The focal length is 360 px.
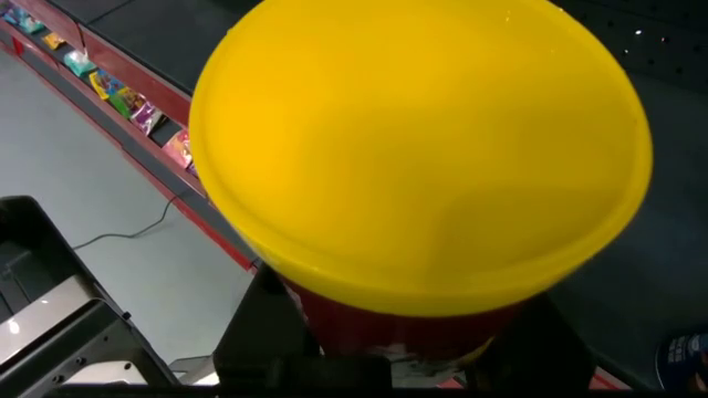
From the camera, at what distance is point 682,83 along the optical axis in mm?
346

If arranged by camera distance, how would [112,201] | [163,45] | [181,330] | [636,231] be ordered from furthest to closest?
[112,201] → [181,330] → [163,45] → [636,231]

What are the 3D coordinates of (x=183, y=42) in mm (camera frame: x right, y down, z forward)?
(-220, -206, 473)

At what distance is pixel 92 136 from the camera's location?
1648 mm

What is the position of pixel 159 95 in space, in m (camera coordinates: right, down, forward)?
(-0.238, -0.130, 0.450)

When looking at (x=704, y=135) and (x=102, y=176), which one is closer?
(x=704, y=135)

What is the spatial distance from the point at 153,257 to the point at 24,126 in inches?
42.94

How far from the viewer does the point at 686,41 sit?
0.325 m

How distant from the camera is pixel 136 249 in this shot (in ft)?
4.495

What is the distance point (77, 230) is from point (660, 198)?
5.797 feet

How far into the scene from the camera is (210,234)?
1301 millimetres

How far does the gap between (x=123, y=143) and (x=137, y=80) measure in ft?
4.229

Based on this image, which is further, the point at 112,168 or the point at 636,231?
the point at 112,168

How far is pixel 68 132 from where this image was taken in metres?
1.683

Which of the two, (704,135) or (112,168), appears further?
(112,168)

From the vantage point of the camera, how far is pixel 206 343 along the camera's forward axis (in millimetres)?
1173

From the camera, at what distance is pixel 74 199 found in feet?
4.934

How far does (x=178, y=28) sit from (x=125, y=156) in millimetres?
1270

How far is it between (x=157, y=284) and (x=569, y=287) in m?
1.363

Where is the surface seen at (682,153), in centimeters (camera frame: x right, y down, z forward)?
(28.0, -3.9, 30.4)

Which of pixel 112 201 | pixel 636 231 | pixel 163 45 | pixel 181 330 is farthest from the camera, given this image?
pixel 112 201

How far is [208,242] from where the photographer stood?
4.358ft

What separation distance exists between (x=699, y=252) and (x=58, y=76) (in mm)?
2317
